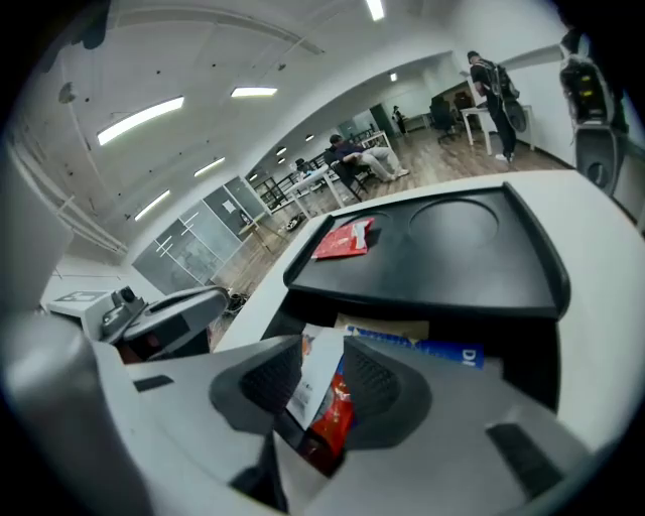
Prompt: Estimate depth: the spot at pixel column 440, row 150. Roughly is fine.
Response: 2.2 m, roughly.

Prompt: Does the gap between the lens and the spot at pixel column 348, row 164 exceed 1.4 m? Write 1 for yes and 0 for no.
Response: 1

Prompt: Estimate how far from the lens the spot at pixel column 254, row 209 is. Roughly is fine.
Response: Estimated at 5.3 m.

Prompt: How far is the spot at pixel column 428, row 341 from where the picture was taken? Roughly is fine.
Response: I'd say 0.1 m.

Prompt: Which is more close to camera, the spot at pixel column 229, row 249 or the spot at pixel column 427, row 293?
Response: The spot at pixel column 427, row 293 is nearer the lens.

